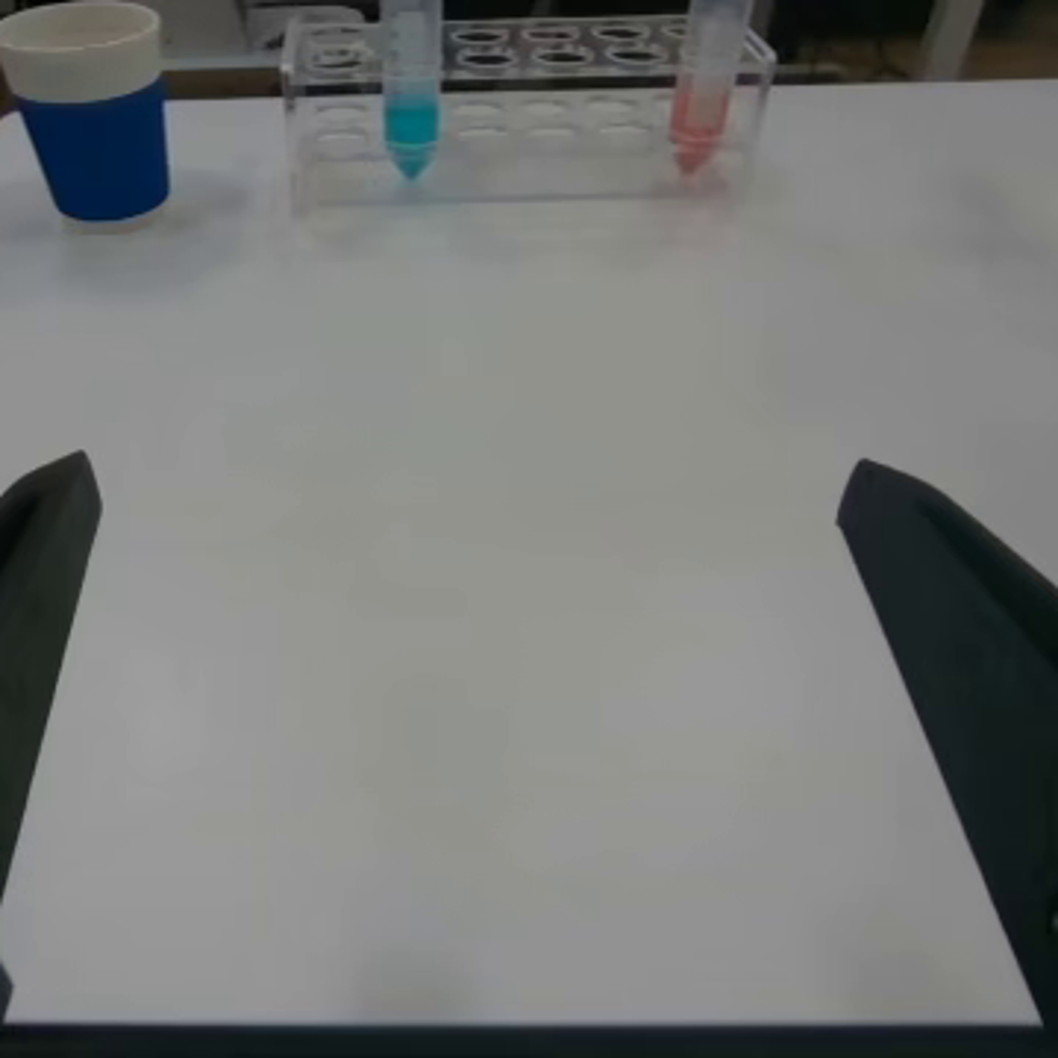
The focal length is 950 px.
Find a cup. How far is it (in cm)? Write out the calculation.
Location: (101, 180)
Edges: (23, 119), (161, 112)
Span in pixels = √((161 − 23)² + (119 − 112)²) = 138 px
Actual span ≈ 6.4 cm
Distance = focal length × actual span / span in pixels = 950 × 6.4 / 138 = 44.1 cm
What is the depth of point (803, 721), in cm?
26.5
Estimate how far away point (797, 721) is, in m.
0.265
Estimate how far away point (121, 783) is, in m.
0.255
